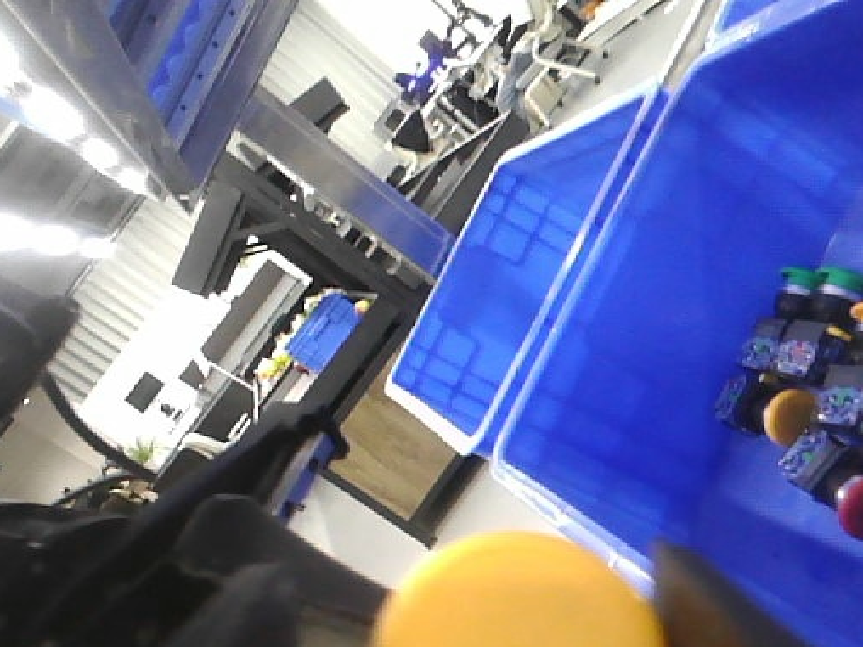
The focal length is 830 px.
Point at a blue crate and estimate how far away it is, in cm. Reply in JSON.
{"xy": [485, 321], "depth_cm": 99.9}
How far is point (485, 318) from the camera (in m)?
0.999
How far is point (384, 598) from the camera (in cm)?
17.3
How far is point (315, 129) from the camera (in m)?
0.972
